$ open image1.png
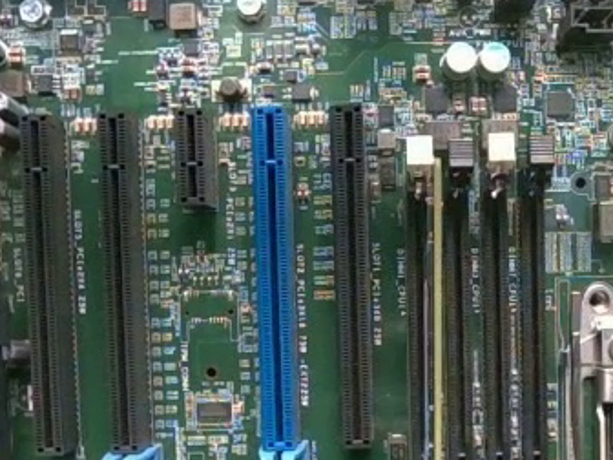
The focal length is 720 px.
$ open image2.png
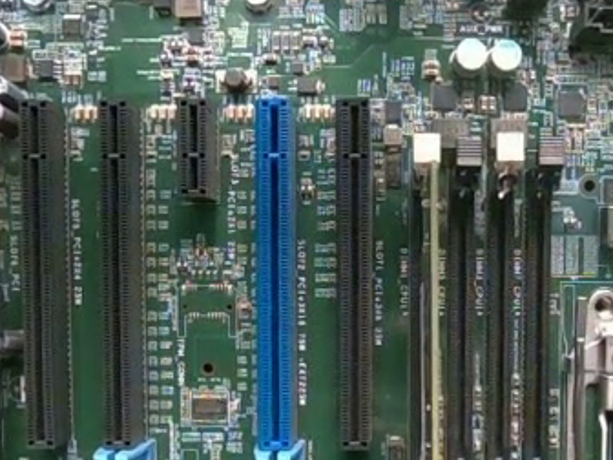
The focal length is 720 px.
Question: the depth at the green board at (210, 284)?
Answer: 0.200 m

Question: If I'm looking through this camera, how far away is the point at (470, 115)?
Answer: 0.194 m

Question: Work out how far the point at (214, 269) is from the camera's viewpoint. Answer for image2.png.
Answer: 0.200 m

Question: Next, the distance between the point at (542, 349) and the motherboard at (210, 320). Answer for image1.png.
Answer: 0.092 m

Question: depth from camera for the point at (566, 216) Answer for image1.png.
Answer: 0.194 m

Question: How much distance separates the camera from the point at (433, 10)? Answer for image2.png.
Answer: 0.198 m

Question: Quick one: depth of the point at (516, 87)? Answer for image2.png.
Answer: 0.193 m

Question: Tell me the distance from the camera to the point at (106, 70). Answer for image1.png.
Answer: 0.211 m

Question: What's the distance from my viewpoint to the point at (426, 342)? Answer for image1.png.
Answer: 0.194 m

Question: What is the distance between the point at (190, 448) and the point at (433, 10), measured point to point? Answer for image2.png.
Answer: 0.136 m

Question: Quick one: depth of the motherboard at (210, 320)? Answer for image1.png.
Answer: 0.203 m

